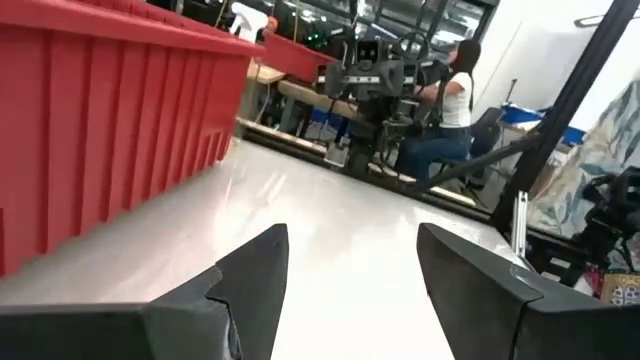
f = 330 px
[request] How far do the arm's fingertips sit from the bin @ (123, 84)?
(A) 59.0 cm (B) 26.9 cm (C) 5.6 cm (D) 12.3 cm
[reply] B
